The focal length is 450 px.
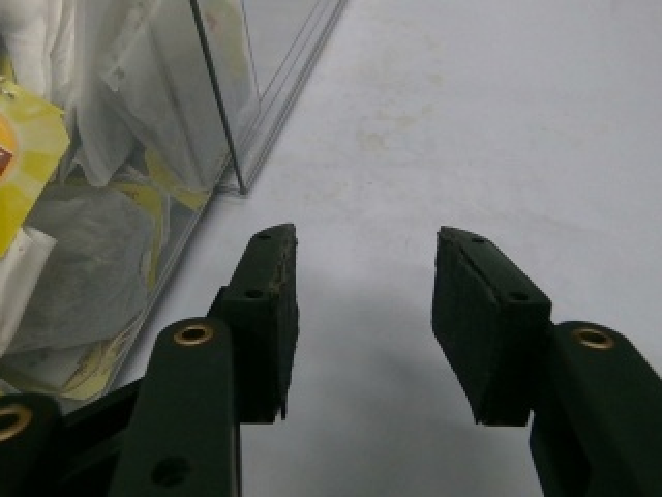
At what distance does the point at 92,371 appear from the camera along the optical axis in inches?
4.46

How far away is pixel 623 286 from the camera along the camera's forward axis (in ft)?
0.443

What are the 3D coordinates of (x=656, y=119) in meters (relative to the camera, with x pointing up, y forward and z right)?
(0.051, 0.177, 0.129)

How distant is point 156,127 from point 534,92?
15.5cm

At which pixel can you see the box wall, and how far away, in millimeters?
(203,104), 133 millimeters

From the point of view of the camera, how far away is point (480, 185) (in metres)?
0.160

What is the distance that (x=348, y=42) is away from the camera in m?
0.218

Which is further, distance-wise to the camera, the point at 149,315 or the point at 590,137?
the point at 590,137

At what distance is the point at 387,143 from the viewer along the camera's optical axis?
0.174 meters

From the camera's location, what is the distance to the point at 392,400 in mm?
118

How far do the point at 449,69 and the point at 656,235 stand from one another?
10.8 cm

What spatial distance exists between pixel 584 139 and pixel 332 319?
0.401 feet

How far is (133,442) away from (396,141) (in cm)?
14.8

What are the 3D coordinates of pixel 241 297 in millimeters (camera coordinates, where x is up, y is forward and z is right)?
(-8, 72, -14)

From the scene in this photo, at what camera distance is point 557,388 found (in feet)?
0.209

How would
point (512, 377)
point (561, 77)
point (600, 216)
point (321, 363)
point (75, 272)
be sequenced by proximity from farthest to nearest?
point (561, 77), point (600, 216), point (321, 363), point (75, 272), point (512, 377)

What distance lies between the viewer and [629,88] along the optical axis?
18.9 centimetres

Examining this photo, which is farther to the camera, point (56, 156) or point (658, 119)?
point (658, 119)
